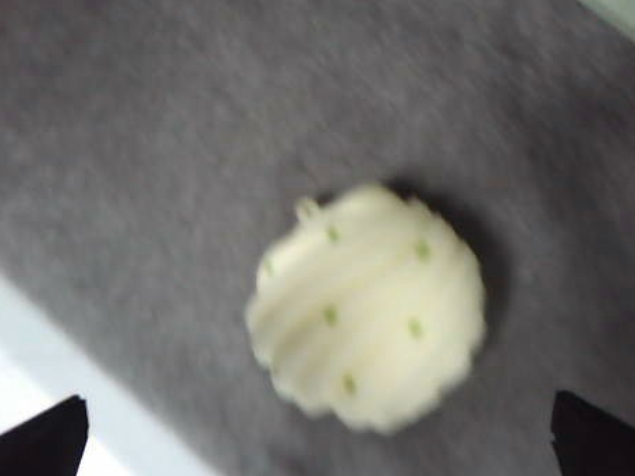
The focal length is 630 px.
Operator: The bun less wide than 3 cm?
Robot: no
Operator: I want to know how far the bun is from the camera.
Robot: approx. 14.4 cm
